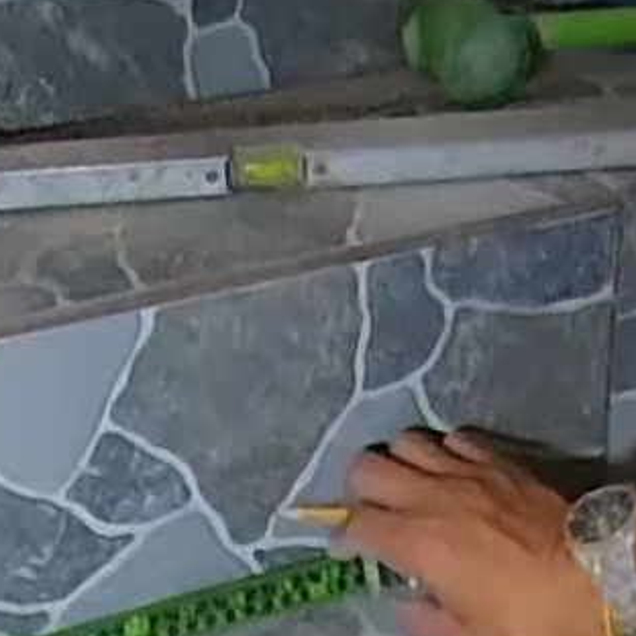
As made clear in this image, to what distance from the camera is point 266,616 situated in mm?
631

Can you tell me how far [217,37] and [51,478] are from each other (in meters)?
0.313

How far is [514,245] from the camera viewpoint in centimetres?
60.3

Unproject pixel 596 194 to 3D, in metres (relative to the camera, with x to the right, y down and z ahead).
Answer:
(0.142, -0.064, 0.616)

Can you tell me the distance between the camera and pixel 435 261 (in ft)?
1.951

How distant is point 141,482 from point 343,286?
5.34 inches

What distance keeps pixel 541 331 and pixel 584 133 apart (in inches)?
4.18

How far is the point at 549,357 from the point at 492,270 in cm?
7.0

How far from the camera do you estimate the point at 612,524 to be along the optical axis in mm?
541

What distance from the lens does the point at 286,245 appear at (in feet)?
1.882

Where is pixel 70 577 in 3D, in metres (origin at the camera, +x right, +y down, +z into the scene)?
(-0.120, 0.124, 0.595)

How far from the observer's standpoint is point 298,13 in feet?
2.490

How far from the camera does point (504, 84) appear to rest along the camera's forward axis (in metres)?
0.722

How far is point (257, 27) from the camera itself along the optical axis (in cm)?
75.2

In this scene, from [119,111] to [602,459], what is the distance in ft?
1.165

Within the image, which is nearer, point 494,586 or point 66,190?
point 494,586

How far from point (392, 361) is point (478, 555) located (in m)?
0.107

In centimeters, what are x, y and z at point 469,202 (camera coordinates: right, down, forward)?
(8.0, -6.1, 63.0)

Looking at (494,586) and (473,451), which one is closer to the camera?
(494,586)

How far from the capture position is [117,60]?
28.66 inches
